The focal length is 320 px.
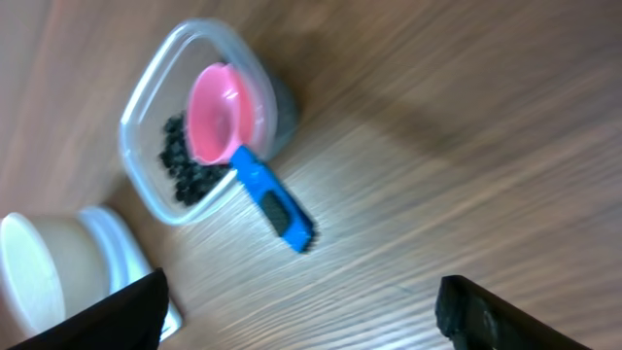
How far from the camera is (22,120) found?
557mm

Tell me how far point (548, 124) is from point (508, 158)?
0.028 meters

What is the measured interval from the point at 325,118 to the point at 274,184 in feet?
0.319

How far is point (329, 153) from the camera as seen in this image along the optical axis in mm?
262

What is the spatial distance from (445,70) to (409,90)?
1.02 inches

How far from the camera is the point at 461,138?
21.0 centimetres

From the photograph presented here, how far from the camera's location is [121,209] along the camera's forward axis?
1.449 feet

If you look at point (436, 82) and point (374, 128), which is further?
point (374, 128)

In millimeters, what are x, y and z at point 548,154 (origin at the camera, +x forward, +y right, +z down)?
(188, 145, -12)

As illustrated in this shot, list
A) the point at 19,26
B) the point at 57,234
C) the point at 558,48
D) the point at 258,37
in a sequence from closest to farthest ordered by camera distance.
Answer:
the point at 558,48 → the point at 258,37 → the point at 57,234 → the point at 19,26

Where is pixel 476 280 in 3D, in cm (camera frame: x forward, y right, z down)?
(22.1, 11.9, 7.5)

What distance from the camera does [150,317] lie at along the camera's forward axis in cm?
8.4

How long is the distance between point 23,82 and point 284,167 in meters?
0.537

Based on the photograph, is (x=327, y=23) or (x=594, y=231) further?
(x=327, y=23)

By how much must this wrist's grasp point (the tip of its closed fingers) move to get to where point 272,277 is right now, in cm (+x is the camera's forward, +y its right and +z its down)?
(22.5, -3.6, 7.0)

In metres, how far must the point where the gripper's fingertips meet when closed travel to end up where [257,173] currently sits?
0.107

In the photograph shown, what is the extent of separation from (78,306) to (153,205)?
209 mm

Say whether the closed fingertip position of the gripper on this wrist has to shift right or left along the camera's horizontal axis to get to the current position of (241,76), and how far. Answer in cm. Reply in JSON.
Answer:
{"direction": "left", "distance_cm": 4.3}

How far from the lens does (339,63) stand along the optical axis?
0.243 m

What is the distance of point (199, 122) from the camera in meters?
0.253

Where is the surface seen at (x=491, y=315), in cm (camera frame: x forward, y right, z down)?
(7.2, 4.2, 3.2)

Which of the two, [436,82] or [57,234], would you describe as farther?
[57,234]

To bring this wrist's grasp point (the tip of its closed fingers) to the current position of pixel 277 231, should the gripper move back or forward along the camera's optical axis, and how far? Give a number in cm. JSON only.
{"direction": "forward", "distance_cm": 8.4}

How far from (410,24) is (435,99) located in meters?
0.054

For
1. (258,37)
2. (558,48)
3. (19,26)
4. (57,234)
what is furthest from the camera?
(19,26)

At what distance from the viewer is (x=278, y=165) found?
0.952 ft

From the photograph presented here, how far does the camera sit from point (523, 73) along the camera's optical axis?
186 mm
